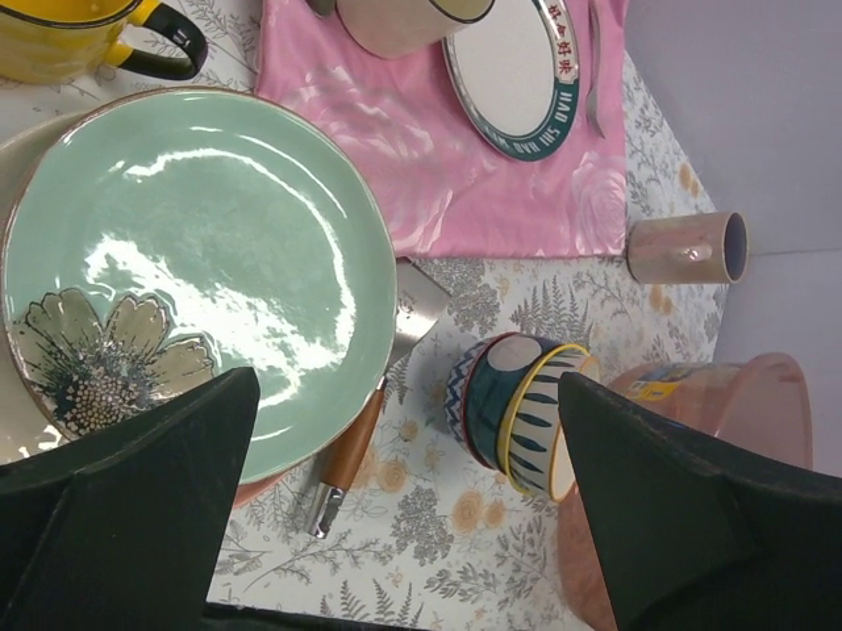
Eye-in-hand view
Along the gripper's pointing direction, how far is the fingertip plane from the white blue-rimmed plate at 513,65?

42.1 cm

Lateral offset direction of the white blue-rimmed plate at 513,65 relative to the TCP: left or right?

right

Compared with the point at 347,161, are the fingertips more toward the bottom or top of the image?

bottom

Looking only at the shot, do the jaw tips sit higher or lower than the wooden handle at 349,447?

higher

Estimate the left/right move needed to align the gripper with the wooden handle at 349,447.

4.3 cm to the left

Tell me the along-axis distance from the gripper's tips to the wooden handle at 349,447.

8.5 cm

